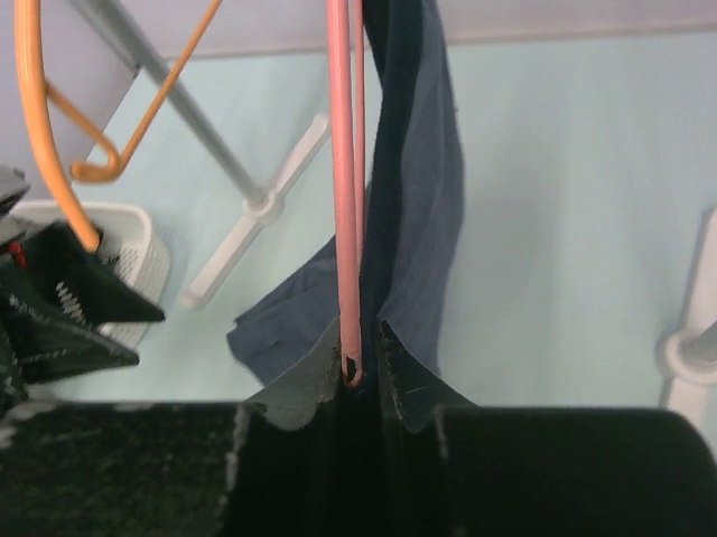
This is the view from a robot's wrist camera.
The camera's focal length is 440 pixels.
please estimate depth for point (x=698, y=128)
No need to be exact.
56 cm
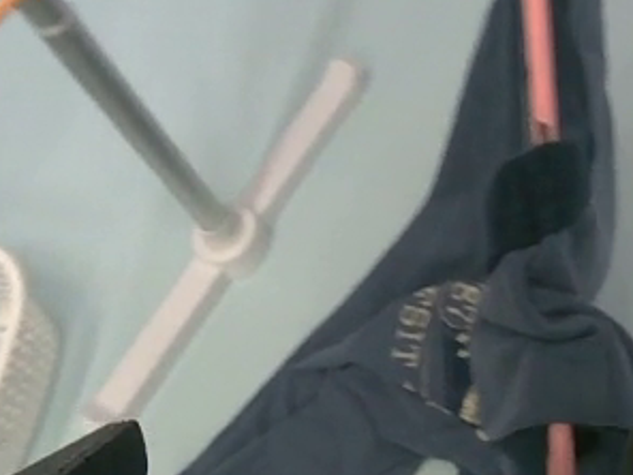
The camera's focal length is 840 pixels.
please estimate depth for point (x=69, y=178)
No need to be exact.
81 cm
